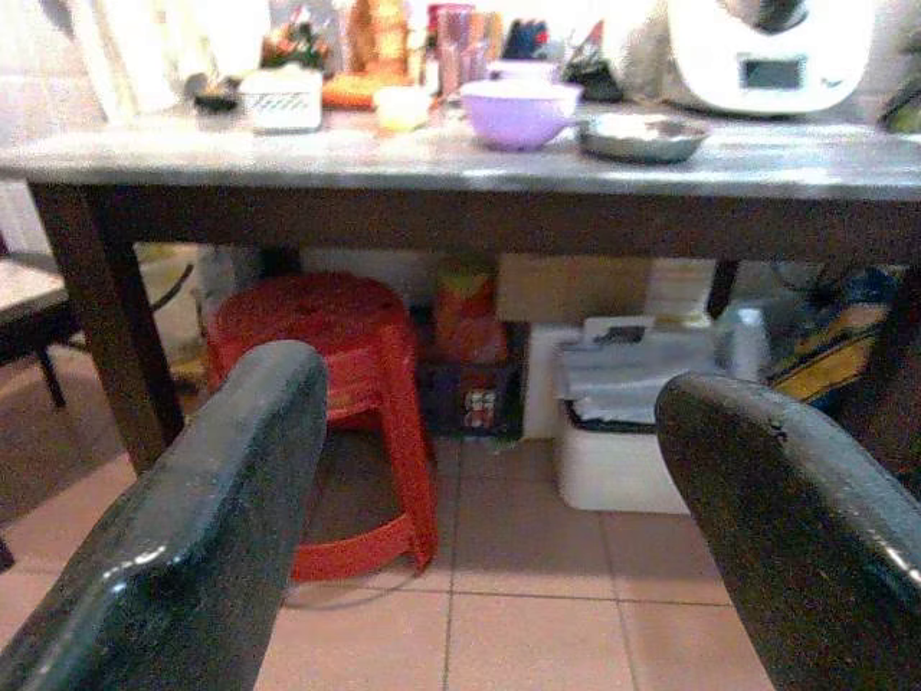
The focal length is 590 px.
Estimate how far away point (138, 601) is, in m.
0.054
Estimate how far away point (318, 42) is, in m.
1.001
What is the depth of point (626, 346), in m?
1.136
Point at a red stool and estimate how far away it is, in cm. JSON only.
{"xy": [347, 315], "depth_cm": 85.9}
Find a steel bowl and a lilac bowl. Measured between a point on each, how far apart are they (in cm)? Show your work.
Steel bowl: pixel (628, 140), depth ≈ 60.0 cm
Lilac bowl: pixel (520, 128), depth ≈ 64.7 cm
Gap across the image ≈ 11.0 cm
Depth gap = 64.7 - 60.0 = 4.7 cm
Straight-line distance = sqrt(gap across the image^2 + depth gap^2) = sqrt(11.0^2 + 4.7^2) = 12.0 cm
